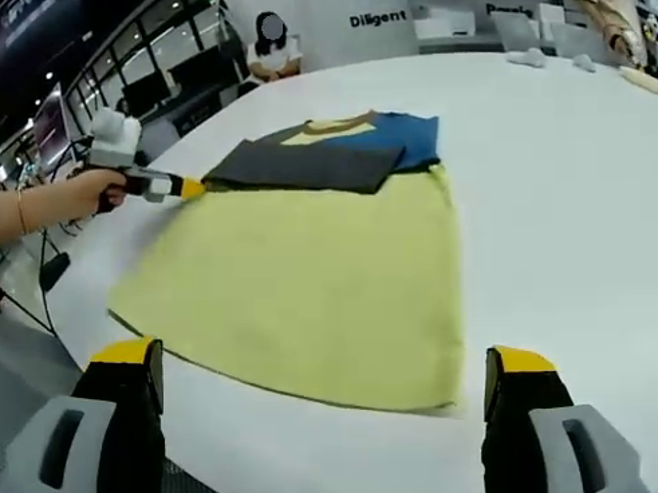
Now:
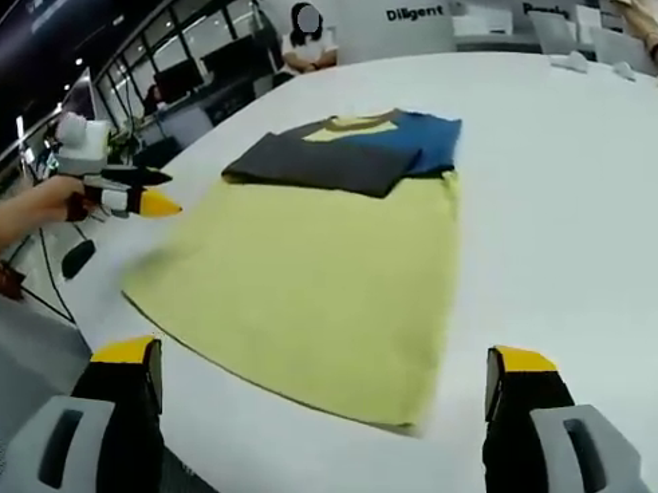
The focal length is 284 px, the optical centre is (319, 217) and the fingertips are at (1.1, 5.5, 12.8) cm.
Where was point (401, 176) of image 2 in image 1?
[389, 172]
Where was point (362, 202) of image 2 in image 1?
[353, 200]
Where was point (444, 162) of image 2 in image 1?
[429, 157]
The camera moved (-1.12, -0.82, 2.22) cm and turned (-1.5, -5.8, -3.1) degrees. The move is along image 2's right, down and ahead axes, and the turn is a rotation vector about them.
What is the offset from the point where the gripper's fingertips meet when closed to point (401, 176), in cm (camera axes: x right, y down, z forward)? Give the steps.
In image 1: (389, 172)
Lens distortion: too large to triangulate
Depth by eye ≈ 29.4 cm
Right of the camera ≈ 8.8 cm
Down from the camera ≈ -4.5 cm
Offset = (right, down, depth) - fingertips = (8.8, -4.5, 29.4) - (1.1, 5.5, 12.8) = (7.7, -10.0, 16.6) cm
Between the fingers? no
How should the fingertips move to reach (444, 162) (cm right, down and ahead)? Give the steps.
In image 1: (429, 157)
Lens distortion: too large to triangulate
Depth by eye ≈ 28.1 cm
Right of the camera ≈ 13.4 cm
Down from the camera ≈ -5.9 cm
Offset = (right, down, depth) - fingertips = (13.4, -5.9, 28.1) - (1.1, 5.5, 12.8) = (12.3, -11.4, 15.3) cm
Between the fingers? no
